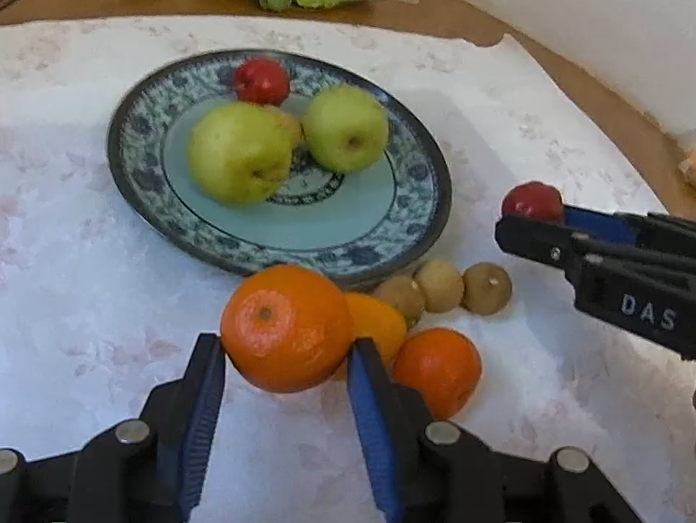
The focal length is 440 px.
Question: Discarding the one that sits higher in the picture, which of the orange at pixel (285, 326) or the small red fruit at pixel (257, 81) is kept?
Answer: the orange

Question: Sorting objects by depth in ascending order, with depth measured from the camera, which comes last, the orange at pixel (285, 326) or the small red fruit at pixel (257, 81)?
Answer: the small red fruit

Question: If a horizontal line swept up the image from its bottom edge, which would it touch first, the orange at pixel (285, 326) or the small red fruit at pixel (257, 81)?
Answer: the orange

